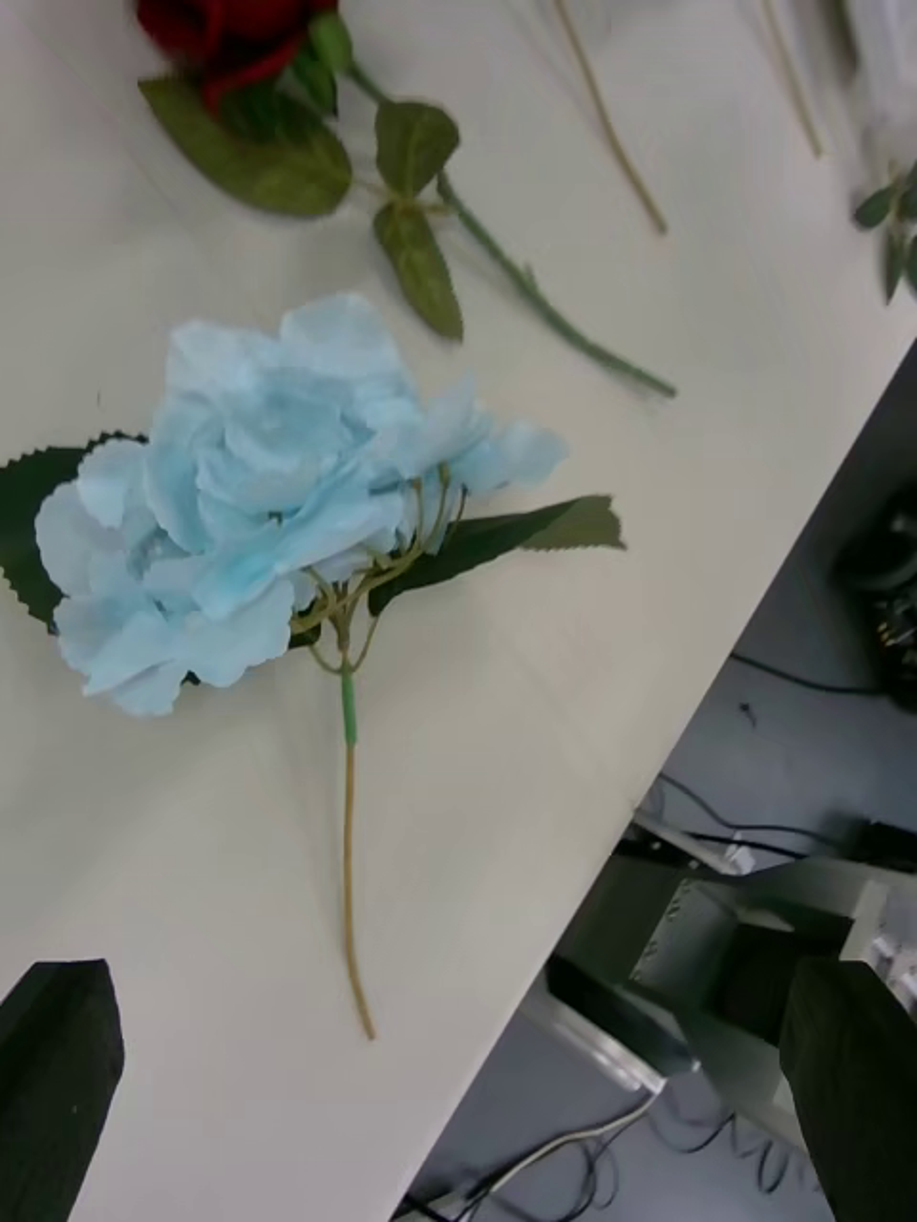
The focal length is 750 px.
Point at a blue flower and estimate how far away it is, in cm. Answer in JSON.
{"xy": [249, 478], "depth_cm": 20.1}
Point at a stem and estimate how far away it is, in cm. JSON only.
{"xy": [524, 281], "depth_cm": 34.0}
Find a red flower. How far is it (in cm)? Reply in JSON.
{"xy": [228, 44], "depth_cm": 23.2}
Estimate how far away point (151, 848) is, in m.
0.265
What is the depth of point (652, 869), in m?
0.604
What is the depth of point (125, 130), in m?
0.240
